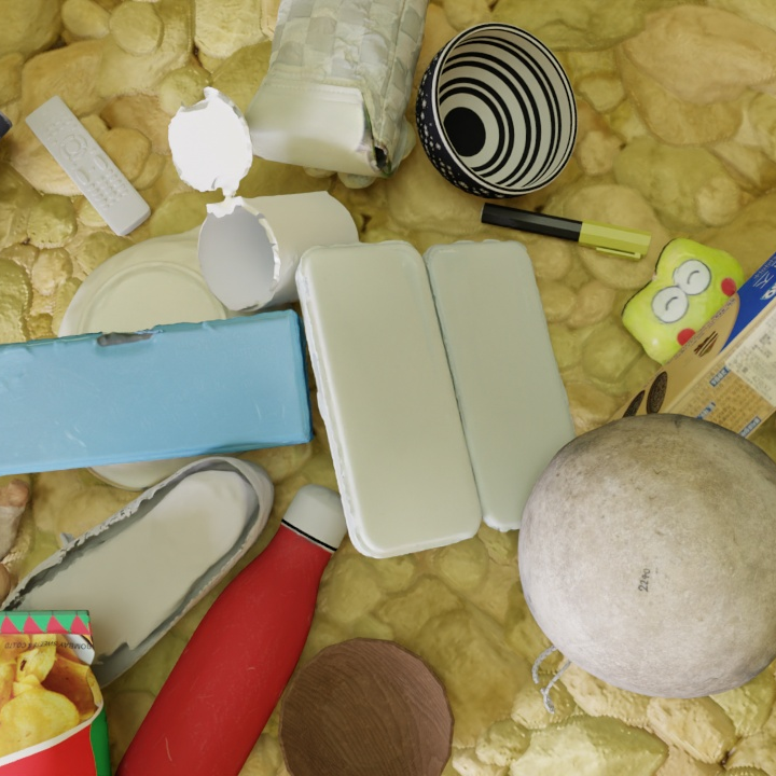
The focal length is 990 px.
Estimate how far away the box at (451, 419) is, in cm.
66.1
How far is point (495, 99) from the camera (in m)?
0.682
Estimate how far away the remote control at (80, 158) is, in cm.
77.8
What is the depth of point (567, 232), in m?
0.717
